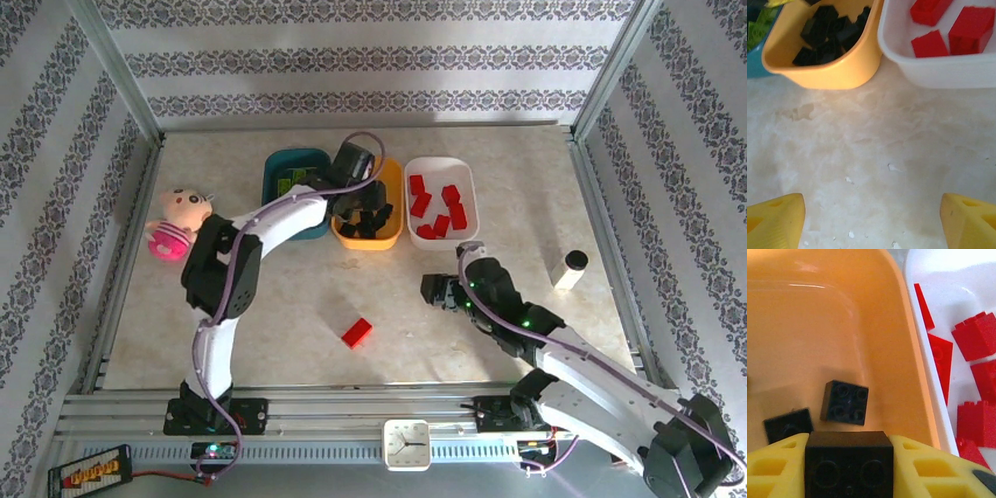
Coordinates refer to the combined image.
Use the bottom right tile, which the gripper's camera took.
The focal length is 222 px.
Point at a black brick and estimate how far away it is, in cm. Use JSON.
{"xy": [849, 461], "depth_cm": 7.6}
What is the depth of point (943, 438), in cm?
14.2
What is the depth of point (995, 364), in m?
0.231
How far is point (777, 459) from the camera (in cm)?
7.1
